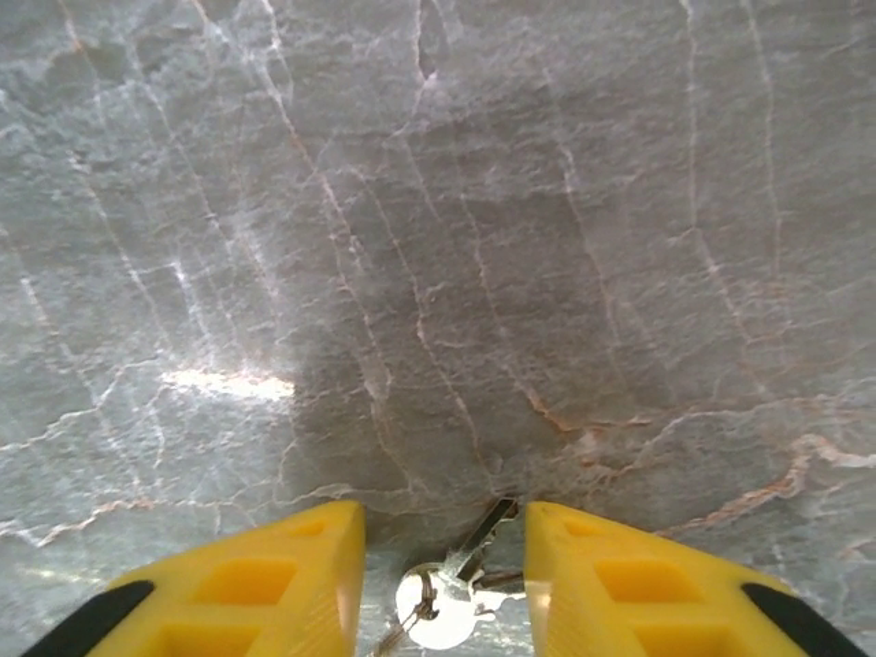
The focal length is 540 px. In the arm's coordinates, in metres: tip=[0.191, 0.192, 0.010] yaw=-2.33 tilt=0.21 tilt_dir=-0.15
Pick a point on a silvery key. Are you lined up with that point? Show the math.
Silvery key: at (446, 623)
Going straight down, the gripper lands at: (445, 525)
Gap right in the picture: about 0.001 m
Gap up in the picture: about -0.020 m
Picture right, in the arm's axes = (cos(yaw), sin(yaw)) = (cos(-2.33), sin(-2.33)) = (-0.688, -0.725)
Picture up, in the arm's axes = (-sin(yaw), cos(yaw)) = (0.725, -0.688)
Move = gap right * picture right + gap up * picture up = 0.001 * (-0.688, -0.725) + (-0.020) * (0.725, -0.688) = (-0.015, 0.013) m
Goal = tip + move = (0.191, 0.192) + (-0.015, 0.013) = (0.176, 0.205) m
Length of the move = sqrt((-0.015)^2 + 0.013^2) = 0.01985 m
Lined up (within 0.02 m)? 0.01985 < 0.02, so yes
